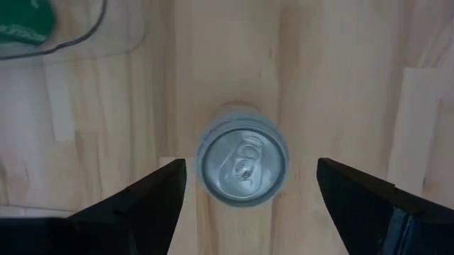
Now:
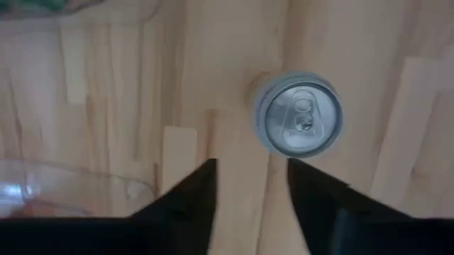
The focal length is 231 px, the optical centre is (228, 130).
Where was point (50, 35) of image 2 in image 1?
[33, 73]
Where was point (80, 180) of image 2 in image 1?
hidden
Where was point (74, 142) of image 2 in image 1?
[65, 182]
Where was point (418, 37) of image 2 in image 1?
[413, 47]
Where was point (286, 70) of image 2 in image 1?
[282, 90]
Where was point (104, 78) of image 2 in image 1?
[93, 114]
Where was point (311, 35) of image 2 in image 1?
[305, 53]
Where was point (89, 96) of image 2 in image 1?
[78, 133]
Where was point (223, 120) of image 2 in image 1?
hidden
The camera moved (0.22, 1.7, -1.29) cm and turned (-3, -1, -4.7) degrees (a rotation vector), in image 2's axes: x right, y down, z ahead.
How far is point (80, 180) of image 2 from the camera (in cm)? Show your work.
Match in image 1: hidden, so can't triangulate
Depth by eye ≈ 30.5 cm
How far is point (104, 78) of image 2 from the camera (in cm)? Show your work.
Match in image 1: (93, 114)
Lens distortion: small
Corrected for the turn = (93, 114) rotated by (3, 1, 4.7) degrees = (100, 91)
Parallax in y = 91 - 78 = 13 px
Pixels from centre = 91 - 130 = -39 px
Depth = (focal length * move down - pixels from centre * move ahead) / parallax = (231 * 1.7 - (-39) * (-1.29)) / 13 = (392.7 - 50.31) / 13 = 342.39 / 13 = 26.3 cm
